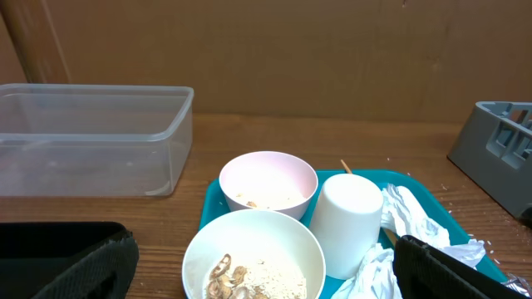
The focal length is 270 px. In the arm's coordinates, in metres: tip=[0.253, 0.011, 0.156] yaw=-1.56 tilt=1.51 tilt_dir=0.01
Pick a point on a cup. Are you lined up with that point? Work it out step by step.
Cup: at (351, 219)
Where the gripper would land, going straight down: below the picture
Offset right in the picture ≈ 0.078 m
Offset up in the picture ≈ 0.107 m
Picture right, in the arm's axes = (cos(yaw), sin(yaw)) = (cos(-1.56), sin(-1.56)) = (0.011, -1.000)
Picture up, in the arm's axes = (-sin(yaw), cos(yaw)) = (1.000, 0.011)
Move = offset right · picture right + offset up · picture up = 0.078 · (0.011, -1.000) + 0.107 · (1.000, 0.011) = (0.108, -0.077) m
Target = tip + move = (0.253, 0.011) + (0.108, -0.077) = (0.361, -0.066) m
Length of the move = √(0.108² + (-0.077)²) = 0.133 m
Lined up (within 0.02 m)? 0.133 ≥ 0.02, so no
